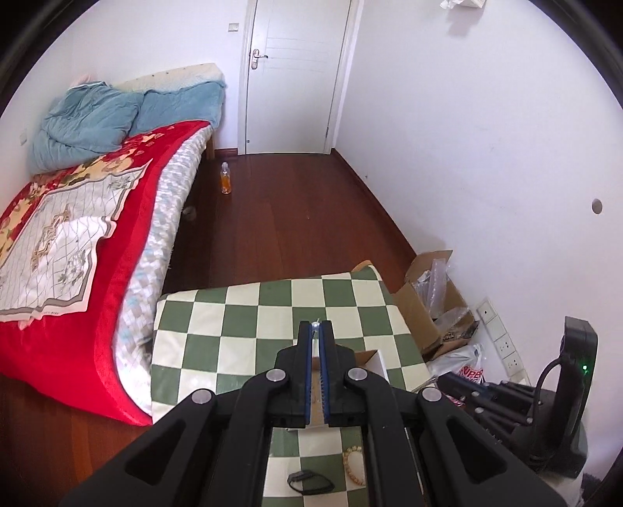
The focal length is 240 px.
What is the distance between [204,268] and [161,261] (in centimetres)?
53.2

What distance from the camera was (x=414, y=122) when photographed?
105.1cm

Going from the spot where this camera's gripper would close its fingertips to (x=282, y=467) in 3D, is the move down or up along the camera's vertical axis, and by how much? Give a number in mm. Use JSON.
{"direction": "down", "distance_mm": 297}

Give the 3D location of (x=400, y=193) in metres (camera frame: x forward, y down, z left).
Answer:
(1.313, -0.421, -0.519)

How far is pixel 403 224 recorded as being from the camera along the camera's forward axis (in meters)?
1.331

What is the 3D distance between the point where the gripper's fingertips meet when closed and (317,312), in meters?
0.384

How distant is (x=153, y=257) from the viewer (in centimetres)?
54.2

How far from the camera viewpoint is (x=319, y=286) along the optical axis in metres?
0.556

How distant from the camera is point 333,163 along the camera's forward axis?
2.080 metres

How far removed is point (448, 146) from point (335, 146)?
1461 millimetres

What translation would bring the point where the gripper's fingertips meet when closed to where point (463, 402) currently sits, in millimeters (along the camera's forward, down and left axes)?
(30, 92, -139)

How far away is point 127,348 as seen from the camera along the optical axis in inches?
13.84

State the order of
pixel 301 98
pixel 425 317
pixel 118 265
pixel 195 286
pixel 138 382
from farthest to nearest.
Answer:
pixel 301 98 > pixel 195 286 > pixel 425 317 > pixel 118 265 > pixel 138 382

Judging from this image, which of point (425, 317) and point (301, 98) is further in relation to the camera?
point (301, 98)

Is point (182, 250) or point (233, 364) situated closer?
point (233, 364)

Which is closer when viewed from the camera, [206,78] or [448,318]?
[448,318]

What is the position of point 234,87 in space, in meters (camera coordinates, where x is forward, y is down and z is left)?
(1.494, -1.461, 0.652)

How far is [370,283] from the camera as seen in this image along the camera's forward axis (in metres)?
0.584

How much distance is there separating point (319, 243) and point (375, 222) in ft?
1.537

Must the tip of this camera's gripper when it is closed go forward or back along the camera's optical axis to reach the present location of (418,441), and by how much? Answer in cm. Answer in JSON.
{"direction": "back", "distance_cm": 8.1}

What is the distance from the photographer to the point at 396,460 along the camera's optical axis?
0.124ft

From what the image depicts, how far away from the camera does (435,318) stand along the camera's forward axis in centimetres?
95.4

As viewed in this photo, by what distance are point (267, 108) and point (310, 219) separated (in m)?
1.176

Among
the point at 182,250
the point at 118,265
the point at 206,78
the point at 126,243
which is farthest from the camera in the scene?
the point at 206,78

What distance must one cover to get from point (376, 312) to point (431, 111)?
1.053 m

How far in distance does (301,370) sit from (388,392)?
0.103 ft

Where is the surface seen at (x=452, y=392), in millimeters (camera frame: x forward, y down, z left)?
(177, 123, -134)
